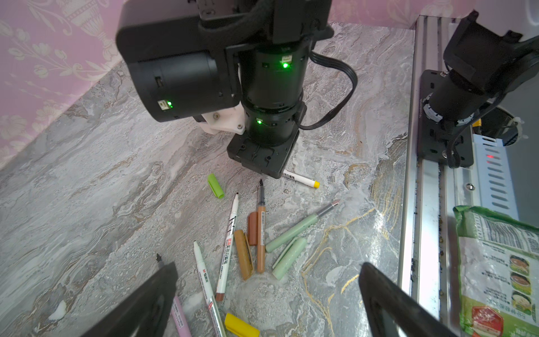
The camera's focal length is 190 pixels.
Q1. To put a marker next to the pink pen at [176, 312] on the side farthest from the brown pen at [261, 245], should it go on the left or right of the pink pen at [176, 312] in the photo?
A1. Left

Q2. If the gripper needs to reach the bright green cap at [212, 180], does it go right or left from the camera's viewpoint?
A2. Left

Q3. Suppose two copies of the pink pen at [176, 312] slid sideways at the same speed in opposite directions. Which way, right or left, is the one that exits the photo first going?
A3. Left

